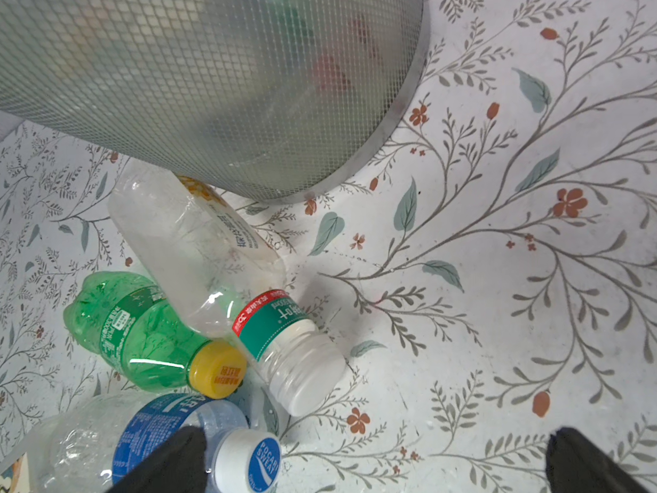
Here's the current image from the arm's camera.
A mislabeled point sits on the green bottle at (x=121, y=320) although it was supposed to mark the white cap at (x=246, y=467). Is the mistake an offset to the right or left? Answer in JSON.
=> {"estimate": "left"}
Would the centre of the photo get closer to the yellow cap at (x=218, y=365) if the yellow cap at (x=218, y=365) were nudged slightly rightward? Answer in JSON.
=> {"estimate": "yes"}
